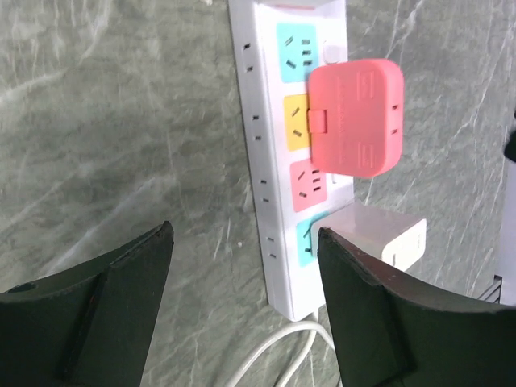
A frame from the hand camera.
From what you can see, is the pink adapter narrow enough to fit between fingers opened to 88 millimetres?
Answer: yes
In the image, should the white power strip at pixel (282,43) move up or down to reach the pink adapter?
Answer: down
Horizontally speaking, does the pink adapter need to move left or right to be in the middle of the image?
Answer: left
